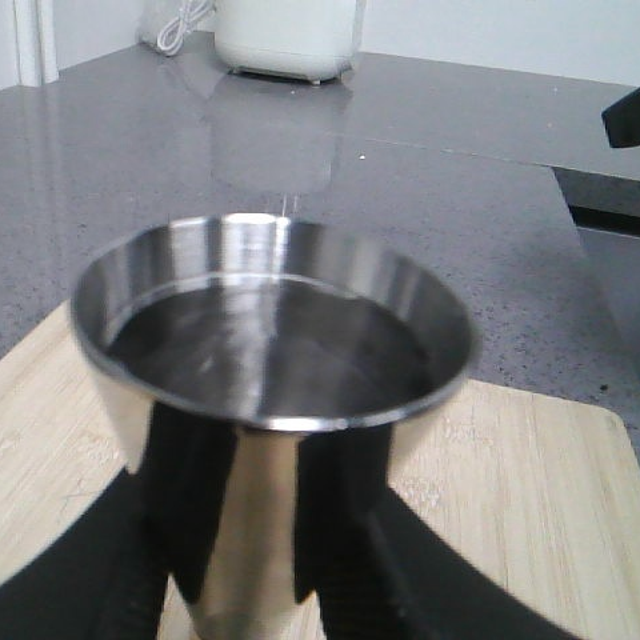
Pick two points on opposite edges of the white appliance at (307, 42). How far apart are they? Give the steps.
Physical span ≈ 20.5 cm
Edges: (215, 42), (359, 42)
Apparent span = 359 - 215 = 144 px
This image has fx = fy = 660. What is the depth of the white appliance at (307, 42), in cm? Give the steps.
Distance from the camera = focal length × physical span / apparent span = 660 × 20.5 / 144 = 94.0 cm
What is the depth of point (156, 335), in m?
0.093
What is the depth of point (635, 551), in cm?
23.7
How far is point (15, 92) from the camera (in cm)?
77.1
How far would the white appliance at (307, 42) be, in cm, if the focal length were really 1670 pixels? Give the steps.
Distance from the camera = focal length × physical span / apparent span = 1670 × 20.5 / 144 = 237.7 cm
